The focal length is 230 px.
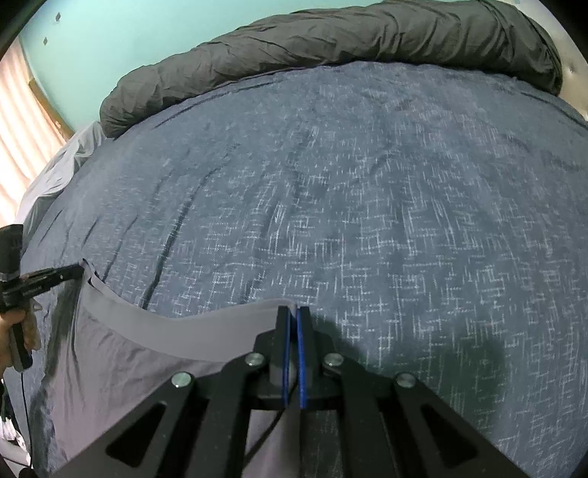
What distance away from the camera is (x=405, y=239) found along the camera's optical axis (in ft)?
0.511

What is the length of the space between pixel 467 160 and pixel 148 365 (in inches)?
14.00

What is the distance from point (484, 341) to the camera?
0.097 meters

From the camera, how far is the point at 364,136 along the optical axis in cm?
24.5

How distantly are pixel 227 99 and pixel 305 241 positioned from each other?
0.493 metres

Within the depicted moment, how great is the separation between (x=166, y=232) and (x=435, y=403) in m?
0.271

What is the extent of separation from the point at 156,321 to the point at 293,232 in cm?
14.0

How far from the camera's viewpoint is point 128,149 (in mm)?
513

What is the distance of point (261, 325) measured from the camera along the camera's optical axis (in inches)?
5.62

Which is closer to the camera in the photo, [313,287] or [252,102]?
[313,287]

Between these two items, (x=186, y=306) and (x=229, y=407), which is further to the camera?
(x=186, y=306)

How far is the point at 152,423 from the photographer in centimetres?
4.7

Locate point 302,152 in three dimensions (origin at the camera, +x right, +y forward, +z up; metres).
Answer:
(0.010, 0.253, 0.097)

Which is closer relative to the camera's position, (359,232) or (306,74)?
(359,232)

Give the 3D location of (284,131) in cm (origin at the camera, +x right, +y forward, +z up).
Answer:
(-1.2, 30.0, 14.9)

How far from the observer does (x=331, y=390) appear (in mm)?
67

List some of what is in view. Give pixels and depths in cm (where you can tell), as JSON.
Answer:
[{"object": "teal wall", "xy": [121, 27]}, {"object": "bedspread", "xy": [368, 221], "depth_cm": 17.4}, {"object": "duvet", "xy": [330, 39]}]

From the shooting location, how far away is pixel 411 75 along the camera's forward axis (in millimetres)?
353
